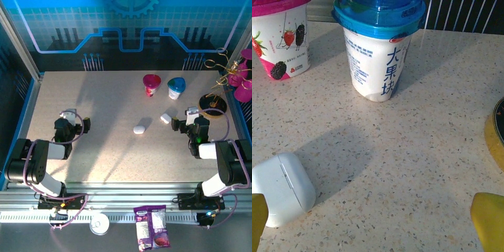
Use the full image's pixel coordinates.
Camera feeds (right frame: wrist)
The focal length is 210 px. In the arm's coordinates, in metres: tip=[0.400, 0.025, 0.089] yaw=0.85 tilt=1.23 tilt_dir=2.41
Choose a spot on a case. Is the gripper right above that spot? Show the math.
Case: at (281, 186)
Going straight down, the gripper lands at: (365, 249)
Offset right in the image ≈ -0.066 m
Offset up in the image ≈ 0.038 m
Image right, in the arm's axes = (cos(yaw), sin(yaw)) = (cos(0.85), sin(0.85)) = (0.660, 0.751)
Image up, in the arm's axes = (-sin(yaw), cos(yaw)) = (-0.751, 0.660)
Move = offset right × image right + offset up × image up = -0.066 × (0.660, 0.751) + 0.038 × (-0.751, 0.660) = (-0.072, -0.024) m
New position = tip + move = (0.400, 0.025) + (-0.072, -0.024) = (0.328, 0.001) m
Distance to move = √((-0.072)² + (-0.024)²) = 0.076 m
Lined up (within 0.02 m)? 0.076 ≥ 0.02, so no
